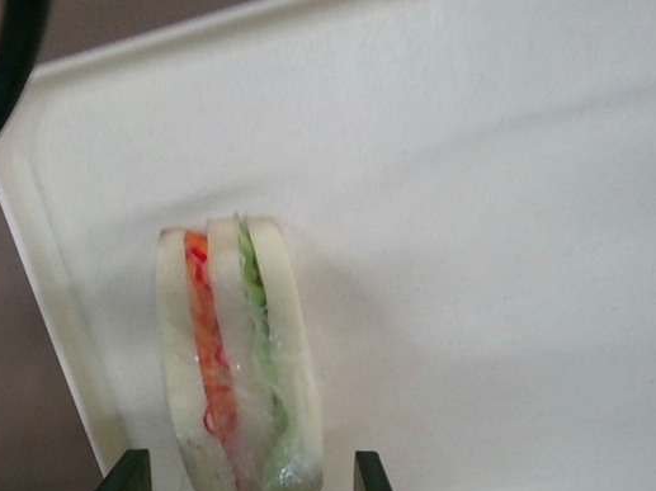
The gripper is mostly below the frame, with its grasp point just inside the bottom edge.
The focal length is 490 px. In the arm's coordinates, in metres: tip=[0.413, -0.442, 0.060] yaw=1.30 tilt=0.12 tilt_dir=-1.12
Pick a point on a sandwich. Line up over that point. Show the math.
Sandwich: pixel (237, 381)
Going straight down, the gripper lands at: (254, 468)
Gap right in the image ≈ -0.004 m
Gap up in the image ≈ 0.031 m
Image right, in the arm's axes = (cos(yaw), sin(yaw)) = (cos(1.30), sin(1.30)) = (0.267, 0.964)
Image up, in the arm's axes = (-sin(yaw), cos(yaw)) = (-0.964, 0.267)
Move = gap right × image right + gap up × image up = -0.004 × (0.267, 0.964) + 0.031 × (-0.964, 0.267) = (-0.031, 0.004) m
New position = tip + move = (0.413, -0.442) + (-0.031, 0.004) = (0.382, -0.438) m
Length of the move = √((-0.031)² + 0.004²) = 0.031 m
Already lined up (within 0.02 m)? 0.031 ≥ 0.02, so no
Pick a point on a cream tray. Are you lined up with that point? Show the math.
Cream tray: pixel (517, 254)
Going straight down, the gripper lands at: (254, 468)
Gap right in the image ≈ 0.098 m
Gap up in the image ≈ 0.063 m
Image right, in the arm's axes = (cos(yaw), sin(yaw)) = (cos(1.30), sin(1.30)) = (0.267, 0.964)
Image up, in the arm's axes = (-sin(yaw), cos(yaw)) = (-0.964, 0.267)
Move = gap right × image right + gap up × image up = 0.098 × (0.267, 0.964) + 0.063 × (-0.964, 0.267) = (-0.035, 0.111) m
New position = tip + move = (0.413, -0.442) + (-0.035, 0.111) = (0.378, -0.331) m
Length of the move = √((-0.035)² + 0.111²) = 0.116 m
Lined up (within 0.02 m)? 0.116 ≥ 0.02, so no
